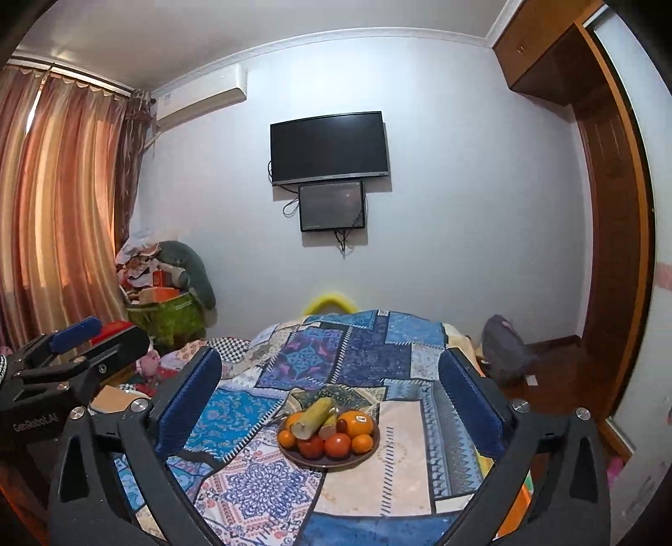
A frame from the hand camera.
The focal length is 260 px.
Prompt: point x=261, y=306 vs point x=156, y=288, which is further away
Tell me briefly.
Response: Point x=261, y=306 is the farther one.

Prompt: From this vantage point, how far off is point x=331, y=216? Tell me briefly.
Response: 1.51 metres from the camera.

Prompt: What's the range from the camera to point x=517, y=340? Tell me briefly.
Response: Looks like 1.31 metres.

